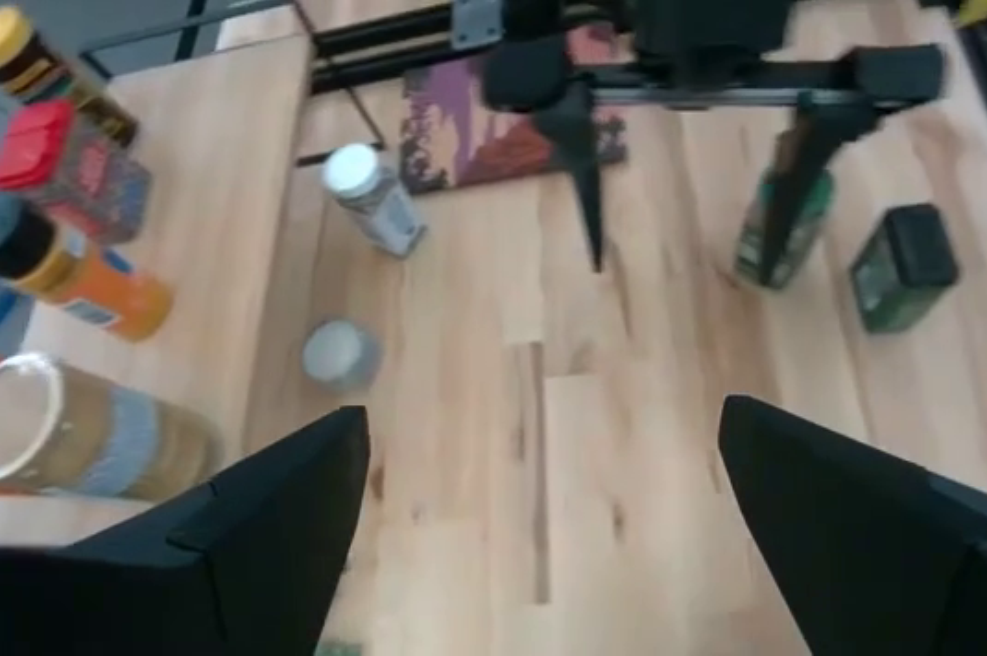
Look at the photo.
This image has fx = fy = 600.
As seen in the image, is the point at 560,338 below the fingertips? No.
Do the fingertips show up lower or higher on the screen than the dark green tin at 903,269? The fingertips are lower in the image.
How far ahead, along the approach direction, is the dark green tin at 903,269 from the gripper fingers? About 260 mm along the axis.
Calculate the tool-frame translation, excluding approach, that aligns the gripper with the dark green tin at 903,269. It's 242 mm to the right and 34 mm down.
